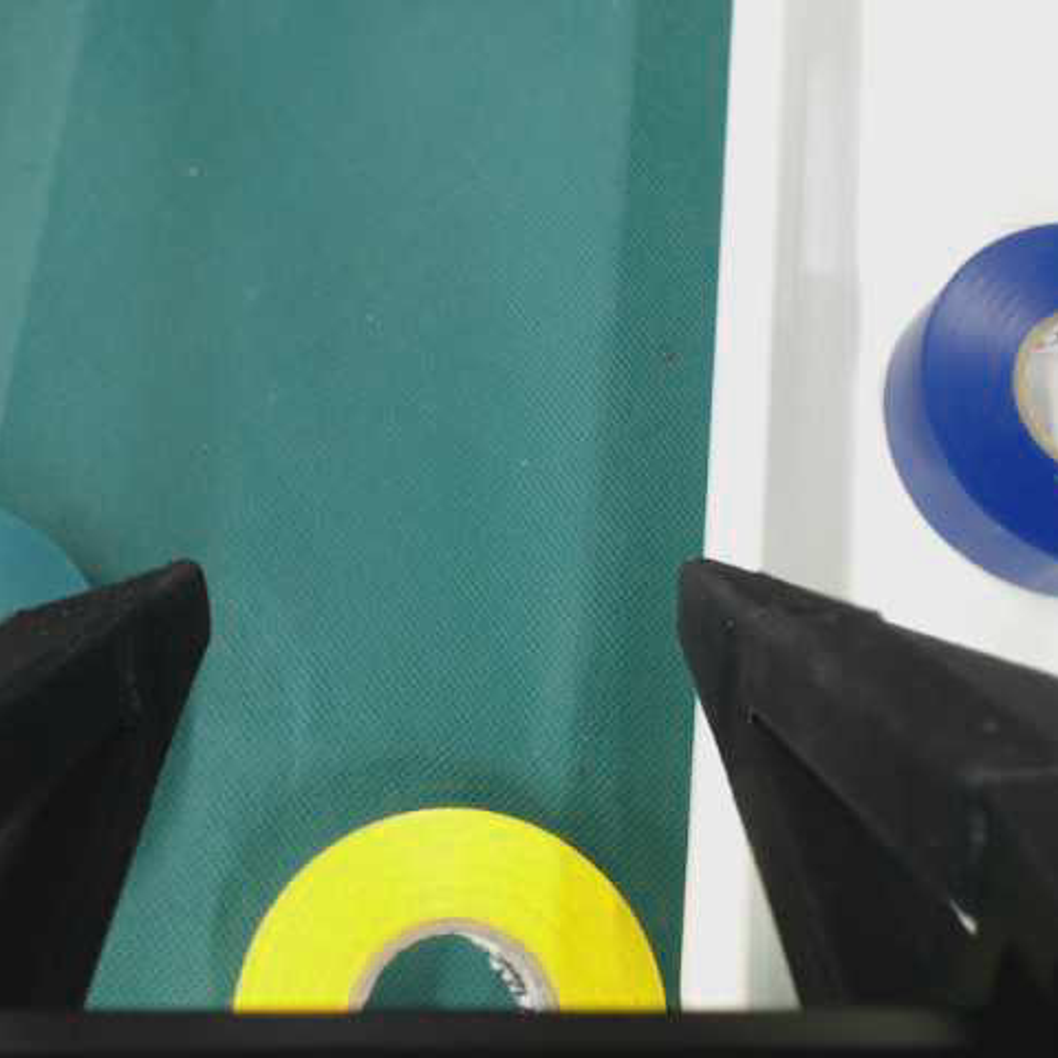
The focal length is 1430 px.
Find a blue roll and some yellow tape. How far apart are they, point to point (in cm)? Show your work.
Blue roll: at (1054, 303), depth ≈ 28.6 cm
Yellow tape: at (433, 871), depth ≈ 24.5 cm
Gap across the image ≈ 16.2 cm
Depth gap = 28.6 − 24.5 = 4.1 cm
Straight-line distance = √(gap across the image² + depth gap²) = √(16.2² + 4.1²) = 16.7 cm
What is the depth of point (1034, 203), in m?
0.32
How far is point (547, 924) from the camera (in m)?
0.24
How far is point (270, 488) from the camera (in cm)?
27.9
